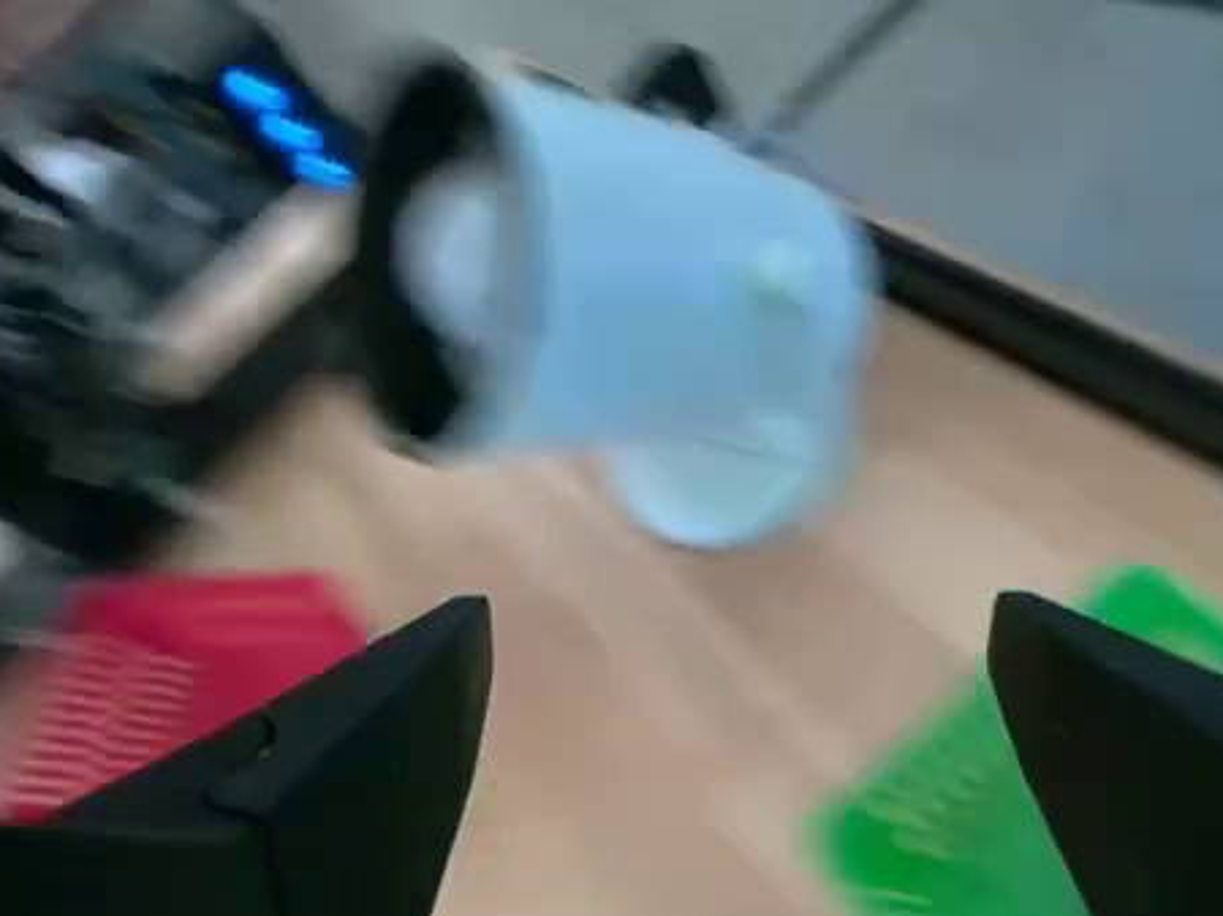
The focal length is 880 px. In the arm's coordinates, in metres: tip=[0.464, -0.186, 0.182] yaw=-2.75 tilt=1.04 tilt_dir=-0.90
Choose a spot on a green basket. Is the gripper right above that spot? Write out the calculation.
Green basket: at (933, 841)
Where the gripper would land: (986, 900)
Gap right in the picture ≈ -0.009 m
Gap up in the picture ≈ 0.012 m
Picture right, in the arm's axes = (cos(yaw), sin(yaw)) = (cos(-2.75), sin(-2.75)) = (-0.924, -0.382)
Picture up, in the arm's axes = (-sin(yaw), cos(yaw)) = (0.382, -0.924)
Move = gap right · picture right + gap up · picture up = -0.009 · (-0.924, -0.382) + 0.012 · (0.382, -0.924) = (0.013, -0.008) m
Goal = tip + move = (0.464, -0.186) + (0.013, -0.008) = (0.477, -0.194) m
Length of the move = √(0.013² + (-0.008)²) = 0.015 m
Lined up (within 0.02 m)? 0.015 < 0.02, so yes
